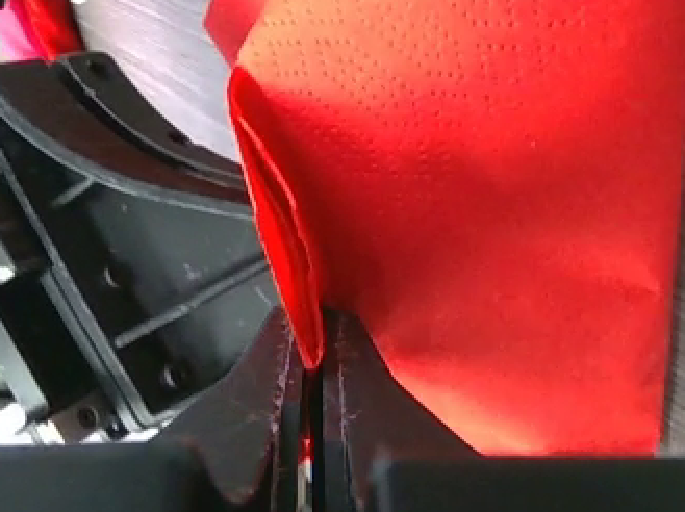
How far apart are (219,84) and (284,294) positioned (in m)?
0.170

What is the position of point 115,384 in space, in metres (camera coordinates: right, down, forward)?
(-0.057, 0.032, 0.204)

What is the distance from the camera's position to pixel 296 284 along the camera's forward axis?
0.419 ft

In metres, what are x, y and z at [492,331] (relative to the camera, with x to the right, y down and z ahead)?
(0.026, 0.013, 0.142)

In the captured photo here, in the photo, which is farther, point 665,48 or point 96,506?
point 665,48

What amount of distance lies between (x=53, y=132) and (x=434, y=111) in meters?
0.115

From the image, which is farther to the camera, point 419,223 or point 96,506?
point 419,223

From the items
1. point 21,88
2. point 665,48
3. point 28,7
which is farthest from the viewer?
point 28,7

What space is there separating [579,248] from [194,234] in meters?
0.103

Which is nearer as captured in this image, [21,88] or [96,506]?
[96,506]

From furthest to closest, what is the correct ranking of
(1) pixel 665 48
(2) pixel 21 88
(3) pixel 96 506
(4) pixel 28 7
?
1. (4) pixel 28 7
2. (2) pixel 21 88
3. (1) pixel 665 48
4. (3) pixel 96 506

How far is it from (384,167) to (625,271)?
0.042 m

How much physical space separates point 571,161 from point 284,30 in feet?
0.151

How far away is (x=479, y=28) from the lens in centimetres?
11.0

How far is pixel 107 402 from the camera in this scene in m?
0.208

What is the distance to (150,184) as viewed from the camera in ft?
0.636

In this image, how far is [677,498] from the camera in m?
0.033

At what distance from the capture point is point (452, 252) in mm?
134

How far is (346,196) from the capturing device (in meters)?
0.130

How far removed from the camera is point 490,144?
0.392 feet

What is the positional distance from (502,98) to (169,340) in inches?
4.88

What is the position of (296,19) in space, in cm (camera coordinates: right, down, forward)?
(-0.7, -3.4, 11.7)

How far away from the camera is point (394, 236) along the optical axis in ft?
0.436
